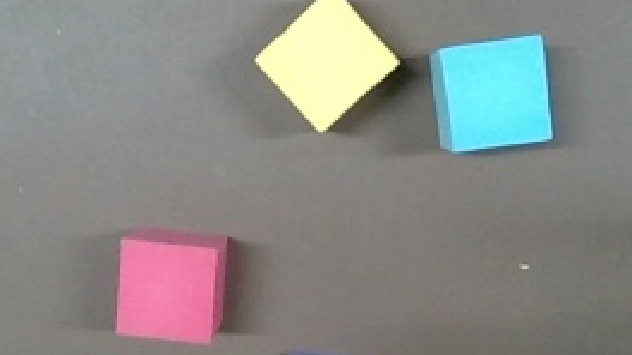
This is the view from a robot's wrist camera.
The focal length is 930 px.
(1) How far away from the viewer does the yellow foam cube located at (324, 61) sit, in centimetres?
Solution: around 54.3 cm
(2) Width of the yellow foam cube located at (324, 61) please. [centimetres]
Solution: around 6.1 cm
